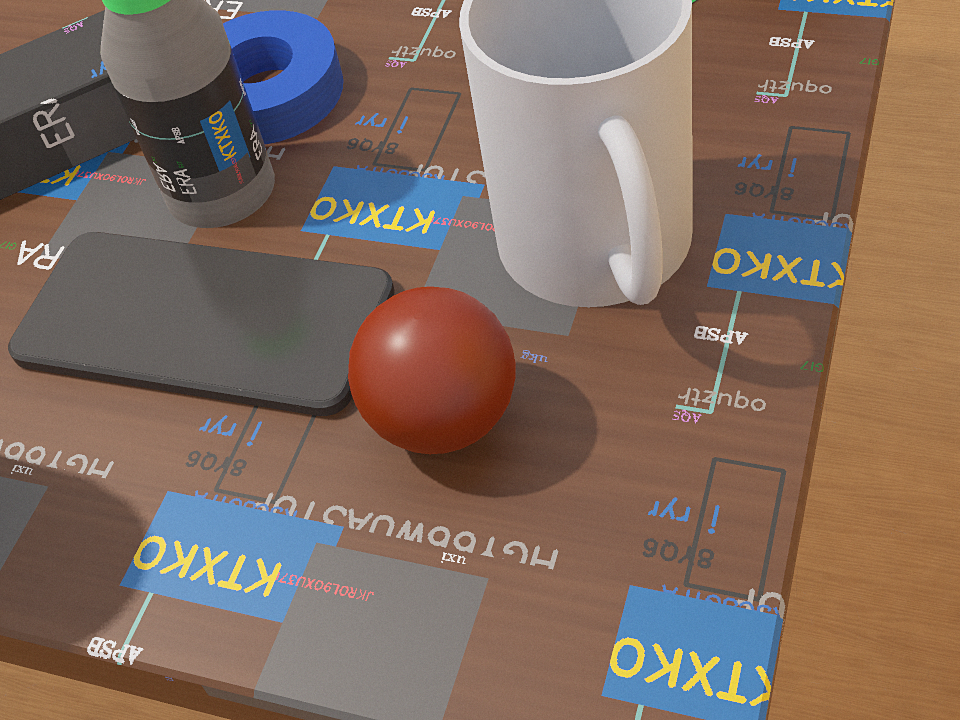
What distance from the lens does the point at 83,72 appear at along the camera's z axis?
559 mm

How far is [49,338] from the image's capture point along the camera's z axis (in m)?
0.504

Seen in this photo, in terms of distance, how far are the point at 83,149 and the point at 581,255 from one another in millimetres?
241

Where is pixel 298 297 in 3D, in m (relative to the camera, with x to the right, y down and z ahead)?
(-0.069, -0.024, 0.501)

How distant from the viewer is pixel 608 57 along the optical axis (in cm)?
48.8

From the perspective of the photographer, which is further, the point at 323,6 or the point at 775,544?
the point at 323,6

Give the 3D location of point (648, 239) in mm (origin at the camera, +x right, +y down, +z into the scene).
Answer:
(53, -38, 413)

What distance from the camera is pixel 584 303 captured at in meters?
0.489

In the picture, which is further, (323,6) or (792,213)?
(323,6)

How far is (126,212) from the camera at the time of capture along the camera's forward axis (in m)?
0.555

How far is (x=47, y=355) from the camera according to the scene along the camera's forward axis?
0.499m

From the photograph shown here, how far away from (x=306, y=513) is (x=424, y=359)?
0.246 feet

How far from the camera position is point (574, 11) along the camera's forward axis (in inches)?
18.64

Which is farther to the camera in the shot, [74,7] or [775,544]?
[74,7]

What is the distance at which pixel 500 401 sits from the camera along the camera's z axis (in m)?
0.432

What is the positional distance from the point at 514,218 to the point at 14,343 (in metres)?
0.200

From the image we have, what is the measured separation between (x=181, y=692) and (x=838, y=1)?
0.401m
